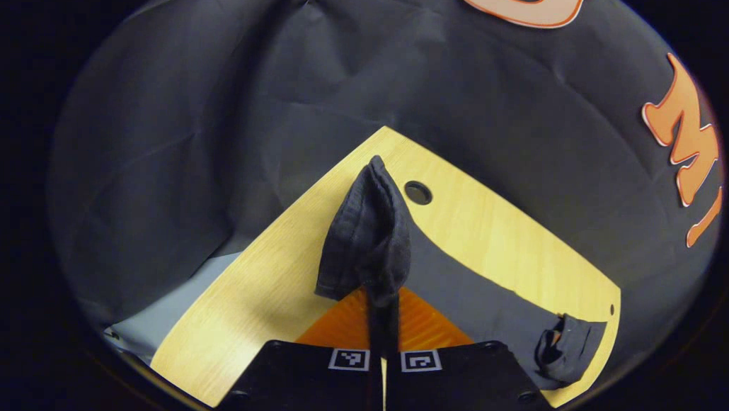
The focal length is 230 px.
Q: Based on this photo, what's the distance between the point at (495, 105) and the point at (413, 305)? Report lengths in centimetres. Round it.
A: 39 cm
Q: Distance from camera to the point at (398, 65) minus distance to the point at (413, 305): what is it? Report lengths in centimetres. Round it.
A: 23 cm
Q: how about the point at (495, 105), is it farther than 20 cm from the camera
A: yep
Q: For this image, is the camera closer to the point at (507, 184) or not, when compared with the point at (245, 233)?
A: yep
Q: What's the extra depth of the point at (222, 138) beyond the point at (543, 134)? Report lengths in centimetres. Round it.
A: 6 cm
